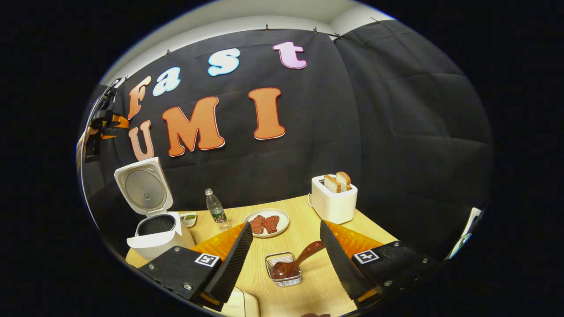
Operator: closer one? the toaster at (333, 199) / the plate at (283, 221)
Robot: toaster
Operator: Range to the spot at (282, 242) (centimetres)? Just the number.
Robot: 41.1
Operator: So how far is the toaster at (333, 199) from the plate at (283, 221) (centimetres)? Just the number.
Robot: 23.6
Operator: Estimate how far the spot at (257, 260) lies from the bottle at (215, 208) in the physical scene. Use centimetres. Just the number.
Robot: 26.7
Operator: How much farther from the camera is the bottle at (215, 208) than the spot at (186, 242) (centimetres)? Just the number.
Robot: 19.2
